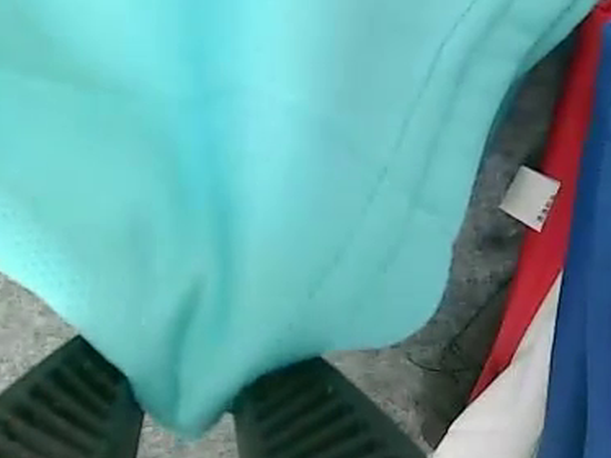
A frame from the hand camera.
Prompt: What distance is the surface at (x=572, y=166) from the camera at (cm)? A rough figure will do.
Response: 21 centimetres

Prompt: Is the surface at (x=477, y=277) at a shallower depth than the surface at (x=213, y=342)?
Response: nope

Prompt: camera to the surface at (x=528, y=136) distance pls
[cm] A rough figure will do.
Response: 22 centimetres

